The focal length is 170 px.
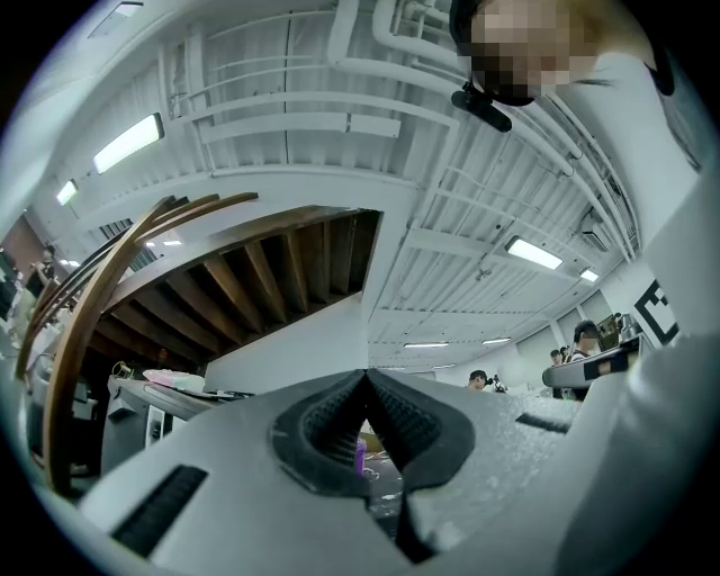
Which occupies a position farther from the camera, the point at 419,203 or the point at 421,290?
the point at 421,290

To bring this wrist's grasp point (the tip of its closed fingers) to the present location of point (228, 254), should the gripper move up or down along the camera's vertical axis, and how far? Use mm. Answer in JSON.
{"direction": "up", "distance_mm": 268}

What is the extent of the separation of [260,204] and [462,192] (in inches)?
68.19

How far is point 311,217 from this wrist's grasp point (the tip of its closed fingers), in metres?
1.144

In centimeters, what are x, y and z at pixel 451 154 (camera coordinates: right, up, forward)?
(71.9, 104.9, 105.1)

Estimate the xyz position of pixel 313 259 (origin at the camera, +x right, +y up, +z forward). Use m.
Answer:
(-0.426, 0.244, 1.474)

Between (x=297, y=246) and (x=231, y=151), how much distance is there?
3.262 ft

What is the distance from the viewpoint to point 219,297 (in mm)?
1149

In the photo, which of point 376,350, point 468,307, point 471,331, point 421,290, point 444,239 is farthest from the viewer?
point 376,350

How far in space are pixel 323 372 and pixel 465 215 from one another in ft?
7.347

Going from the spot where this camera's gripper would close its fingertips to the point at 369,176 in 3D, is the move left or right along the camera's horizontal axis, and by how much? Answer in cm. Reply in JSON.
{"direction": "right", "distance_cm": 4.9}

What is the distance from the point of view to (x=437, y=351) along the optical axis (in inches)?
205.20

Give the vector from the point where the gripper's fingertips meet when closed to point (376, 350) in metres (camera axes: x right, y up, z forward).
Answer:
(0.456, -1.889, 4.839)

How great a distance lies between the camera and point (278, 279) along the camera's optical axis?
4.768 ft

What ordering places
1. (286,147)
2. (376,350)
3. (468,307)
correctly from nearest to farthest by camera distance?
1. (286,147)
2. (468,307)
3. (376,350)

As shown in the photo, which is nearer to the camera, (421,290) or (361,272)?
(361,272)

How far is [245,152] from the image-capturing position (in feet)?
3.188

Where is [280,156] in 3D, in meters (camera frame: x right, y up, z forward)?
(-0.620, 1.004, 1.051)

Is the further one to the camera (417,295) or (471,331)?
(471,331)

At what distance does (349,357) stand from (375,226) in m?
1.453

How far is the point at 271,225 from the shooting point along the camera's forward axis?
974 mm

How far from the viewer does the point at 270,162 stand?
107.4 cm

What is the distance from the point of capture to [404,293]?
2.634 metres

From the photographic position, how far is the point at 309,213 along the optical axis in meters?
1.107

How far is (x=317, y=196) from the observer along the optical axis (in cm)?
112.2

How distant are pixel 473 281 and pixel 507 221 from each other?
112.7 cm

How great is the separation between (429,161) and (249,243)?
127.2cm
